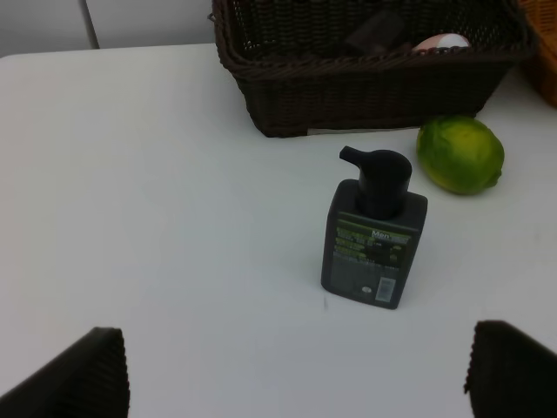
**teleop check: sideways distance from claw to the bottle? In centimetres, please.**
5.9 centimeters right, approximately.

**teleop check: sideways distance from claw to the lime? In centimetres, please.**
15.3 centimeters right, approximately.

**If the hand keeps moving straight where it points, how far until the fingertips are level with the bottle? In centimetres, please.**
Estimated 21.4 centimeters.

